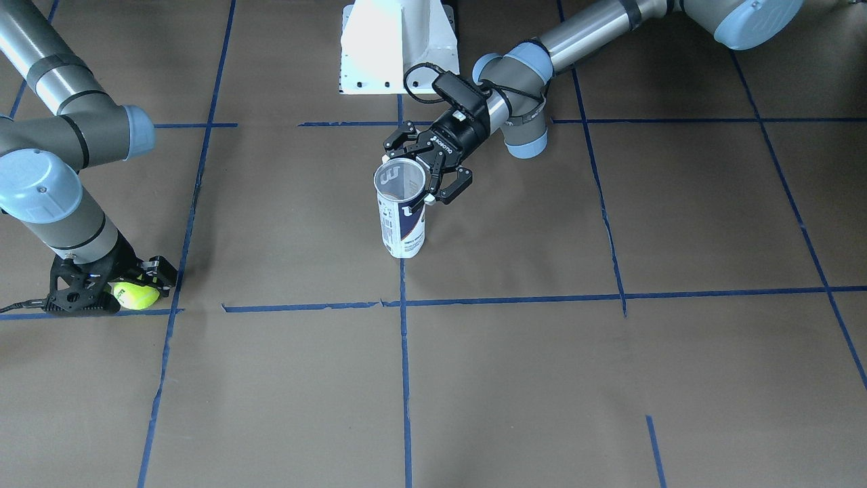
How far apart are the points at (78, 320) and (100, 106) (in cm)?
37.6
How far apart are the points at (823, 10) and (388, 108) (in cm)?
115.5
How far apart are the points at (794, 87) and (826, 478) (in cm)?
84.0
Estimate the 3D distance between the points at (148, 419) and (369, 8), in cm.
85.7
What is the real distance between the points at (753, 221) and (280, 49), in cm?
107.4
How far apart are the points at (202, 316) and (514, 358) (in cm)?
54.3
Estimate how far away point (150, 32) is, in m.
1.067
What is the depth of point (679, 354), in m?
0.816
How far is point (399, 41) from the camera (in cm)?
95.6
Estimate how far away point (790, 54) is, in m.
1.132
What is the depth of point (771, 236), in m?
0.922
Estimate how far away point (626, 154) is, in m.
0.988
